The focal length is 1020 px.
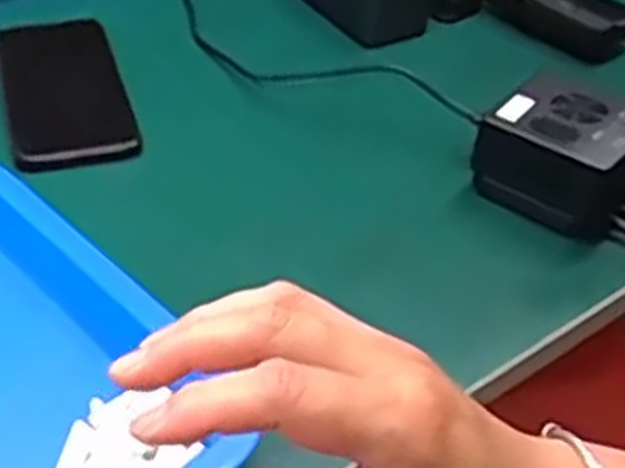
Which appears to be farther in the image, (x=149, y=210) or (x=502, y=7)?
(x=502, y=7)

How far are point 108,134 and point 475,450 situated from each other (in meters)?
0.368

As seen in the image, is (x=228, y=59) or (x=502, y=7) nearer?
(x=228, y=59)

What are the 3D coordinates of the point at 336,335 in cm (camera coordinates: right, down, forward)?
(0.7, 3.1, 31.6)

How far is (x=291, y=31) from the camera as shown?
0.719 metres

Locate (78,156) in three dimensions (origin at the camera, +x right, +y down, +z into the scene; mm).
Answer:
(-138, -46, 596)

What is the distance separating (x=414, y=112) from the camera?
61.7 cm

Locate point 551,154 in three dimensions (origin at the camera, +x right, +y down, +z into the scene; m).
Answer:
(0.125, -0.042, 0.555)

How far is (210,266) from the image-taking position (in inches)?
23.24

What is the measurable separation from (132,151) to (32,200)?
0.321 ft

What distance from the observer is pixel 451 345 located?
56.2 cm

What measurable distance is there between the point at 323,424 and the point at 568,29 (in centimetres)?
54.3

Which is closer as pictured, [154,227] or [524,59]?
[154,227]

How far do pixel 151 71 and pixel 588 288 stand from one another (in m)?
0.313

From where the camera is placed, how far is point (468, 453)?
30.4cm

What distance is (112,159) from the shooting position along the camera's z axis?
0.599m

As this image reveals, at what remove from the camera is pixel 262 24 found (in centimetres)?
71.4

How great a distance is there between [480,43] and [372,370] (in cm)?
46.5

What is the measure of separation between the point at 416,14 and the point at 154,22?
0.616 ft

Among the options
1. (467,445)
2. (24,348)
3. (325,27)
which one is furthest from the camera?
(325,27)

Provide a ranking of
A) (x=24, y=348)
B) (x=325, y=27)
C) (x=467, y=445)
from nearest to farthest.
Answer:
(x=467, y=445) → (x=24, y=348) → (x=325, y=27)

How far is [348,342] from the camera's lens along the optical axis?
1.036ft

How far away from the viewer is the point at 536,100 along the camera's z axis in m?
0.578
